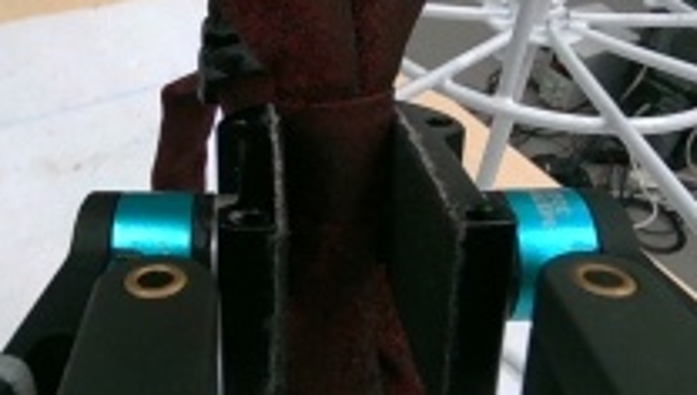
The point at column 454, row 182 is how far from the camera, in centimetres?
8.7 cm.

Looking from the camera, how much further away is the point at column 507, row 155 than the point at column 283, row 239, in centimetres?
43.1 cm.

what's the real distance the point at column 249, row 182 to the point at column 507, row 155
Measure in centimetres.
43.9 cm.

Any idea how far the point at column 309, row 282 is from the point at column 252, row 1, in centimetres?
4.3 cm.

